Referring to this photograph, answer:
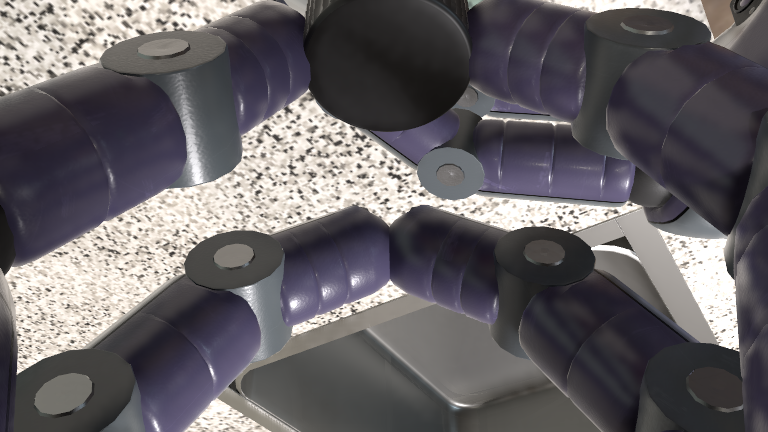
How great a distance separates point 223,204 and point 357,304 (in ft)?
0.395

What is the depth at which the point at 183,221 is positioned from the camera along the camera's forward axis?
1.381 feet

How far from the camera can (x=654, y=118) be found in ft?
0.340

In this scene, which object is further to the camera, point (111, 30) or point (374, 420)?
point (374, 420)

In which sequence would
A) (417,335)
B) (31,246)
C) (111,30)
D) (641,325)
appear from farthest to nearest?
(417,335), (111,30), (641,325), (31,246)

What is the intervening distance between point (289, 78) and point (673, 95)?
0.063m

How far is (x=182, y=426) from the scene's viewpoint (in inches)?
4.85

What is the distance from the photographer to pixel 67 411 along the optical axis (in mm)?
108

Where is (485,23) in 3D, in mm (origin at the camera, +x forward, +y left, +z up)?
(129, -18, 34)

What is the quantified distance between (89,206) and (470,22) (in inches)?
2.86

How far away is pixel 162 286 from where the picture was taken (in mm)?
137

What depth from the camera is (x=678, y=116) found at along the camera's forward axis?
0.328ft

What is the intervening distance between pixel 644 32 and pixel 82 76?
0.084 m

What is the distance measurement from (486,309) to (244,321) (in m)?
0.047

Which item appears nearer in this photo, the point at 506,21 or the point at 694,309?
the point at 506,21

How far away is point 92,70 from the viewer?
10.5 centimetres

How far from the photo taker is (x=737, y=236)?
8.4 cm

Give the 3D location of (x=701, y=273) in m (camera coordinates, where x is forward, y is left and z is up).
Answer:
(0.458, -0.199, -0.036)

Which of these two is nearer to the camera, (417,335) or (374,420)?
(374,420)

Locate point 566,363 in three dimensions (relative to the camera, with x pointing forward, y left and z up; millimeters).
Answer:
(126, -31, -25)

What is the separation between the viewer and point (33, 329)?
50.2 cm

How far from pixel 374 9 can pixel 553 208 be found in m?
0.306

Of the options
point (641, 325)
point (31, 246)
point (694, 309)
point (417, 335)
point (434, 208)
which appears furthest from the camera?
point (417, 335)
